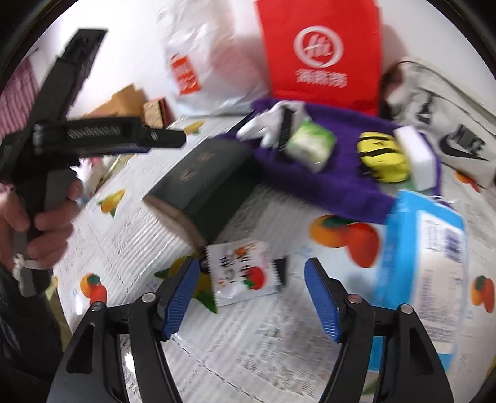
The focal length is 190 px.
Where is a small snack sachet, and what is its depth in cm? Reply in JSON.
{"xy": [240, 273], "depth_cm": 17.6}
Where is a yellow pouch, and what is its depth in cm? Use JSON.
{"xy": [383, 161], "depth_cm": 19.3}
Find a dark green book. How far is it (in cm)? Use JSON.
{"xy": [207, 183], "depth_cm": 17.9}
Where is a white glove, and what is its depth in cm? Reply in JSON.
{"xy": [266, 123], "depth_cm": 26.7}
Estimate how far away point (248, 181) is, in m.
0.223
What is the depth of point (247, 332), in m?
0.145
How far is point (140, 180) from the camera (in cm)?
31.6
